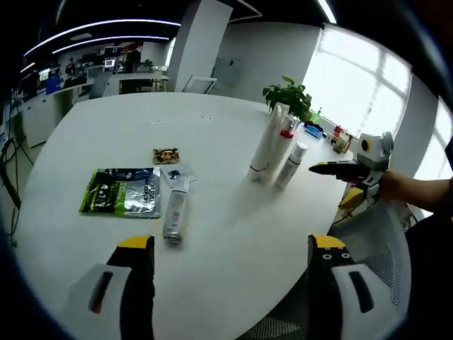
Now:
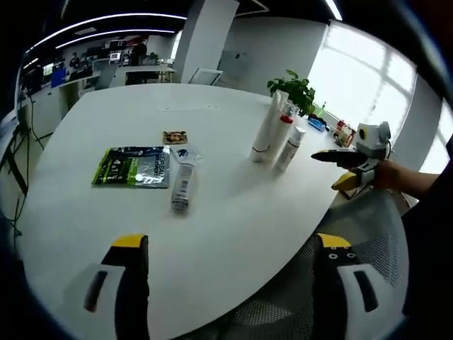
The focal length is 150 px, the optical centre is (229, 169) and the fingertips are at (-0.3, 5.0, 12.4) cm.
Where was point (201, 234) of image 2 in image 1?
[198, 269]
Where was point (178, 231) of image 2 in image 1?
[173, 265]
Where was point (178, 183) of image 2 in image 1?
[169, 214]
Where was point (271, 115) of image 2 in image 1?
[270, 129]
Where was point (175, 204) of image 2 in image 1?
[167, 239]
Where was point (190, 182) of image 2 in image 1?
[182, 212]
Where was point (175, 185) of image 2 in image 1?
[166, 217]
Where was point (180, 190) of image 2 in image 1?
[171, 223]
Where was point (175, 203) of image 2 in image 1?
[167, 238]
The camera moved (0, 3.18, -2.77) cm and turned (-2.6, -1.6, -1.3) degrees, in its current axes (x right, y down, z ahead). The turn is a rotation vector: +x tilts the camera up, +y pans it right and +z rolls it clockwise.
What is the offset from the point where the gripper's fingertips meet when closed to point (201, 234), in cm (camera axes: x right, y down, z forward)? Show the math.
Same point in image 1: (198, 269)
Lens distortion: too large to triangulate
Estimated depth ≈ 19.9 cm
Right of the camera ≈ -4.0 cm
Down from the camera ≈ 9.4 cm
Offset = (right, down, depth) - fingertips = (-4.0, 9.4, 19.9) - (-0.3, 5.0, 12.4) = (-3.7, 4.4, 7.5) cm
Between the fingers? no
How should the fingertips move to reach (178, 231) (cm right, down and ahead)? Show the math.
Same point in image 1: (173, 265)
Lens distortion: too large to triangulate
Estimated depth ≈ 19.2 cm
Right of the camera ≈ -7.3 cm
Down from the camera ≈ 8.8 cm
Offset = (right, down, depth) - fingertips = (-7.3, 8.8, 19.2) - (-0.3, 5.0, 12.4) = (-7.0, 3.8, 6.8) cm
Between the fingers? no
